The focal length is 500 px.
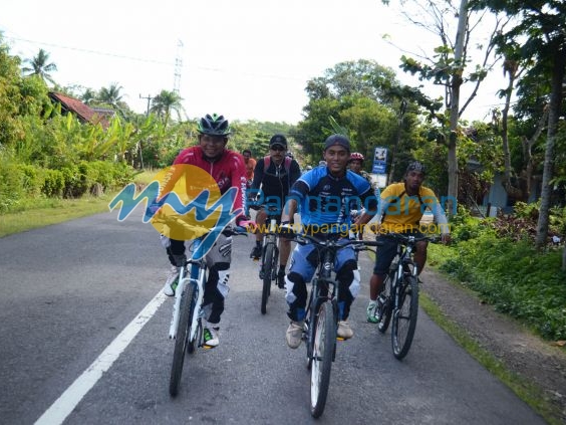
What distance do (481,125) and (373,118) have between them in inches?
739

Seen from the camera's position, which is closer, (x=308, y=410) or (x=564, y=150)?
(x=308, y=410)

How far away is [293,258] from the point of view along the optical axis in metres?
4.43

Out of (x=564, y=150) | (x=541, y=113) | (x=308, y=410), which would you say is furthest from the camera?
(x=541, y=113)

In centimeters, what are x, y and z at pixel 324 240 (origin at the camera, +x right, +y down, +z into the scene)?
(37, 25, 441)

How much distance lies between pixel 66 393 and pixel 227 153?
7.98 ft

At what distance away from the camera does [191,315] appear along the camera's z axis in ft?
13.1

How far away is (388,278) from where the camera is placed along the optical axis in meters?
5.92

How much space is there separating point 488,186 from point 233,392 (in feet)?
82.9

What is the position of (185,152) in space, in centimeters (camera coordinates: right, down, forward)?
(-92, -57, 472)

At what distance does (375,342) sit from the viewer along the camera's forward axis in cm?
558

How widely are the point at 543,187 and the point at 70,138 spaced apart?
18.4 metres

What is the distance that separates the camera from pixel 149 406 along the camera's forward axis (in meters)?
3.54

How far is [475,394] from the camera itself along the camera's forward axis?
4.34 meters

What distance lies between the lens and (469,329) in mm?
6603

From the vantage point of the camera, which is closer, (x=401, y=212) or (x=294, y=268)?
(x=294, y=268)

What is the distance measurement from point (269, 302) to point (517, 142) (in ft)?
70.1

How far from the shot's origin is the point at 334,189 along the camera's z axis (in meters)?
4.63

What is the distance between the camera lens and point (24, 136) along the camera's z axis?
651 inches

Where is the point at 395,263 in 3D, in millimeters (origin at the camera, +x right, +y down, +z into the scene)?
(1310, 594, 5800)

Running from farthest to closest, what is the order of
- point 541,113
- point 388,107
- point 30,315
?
point 388,107 > point 541,113 > point 30,315

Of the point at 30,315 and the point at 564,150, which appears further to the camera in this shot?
the point at 564,150

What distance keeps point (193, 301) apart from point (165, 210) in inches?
31.5
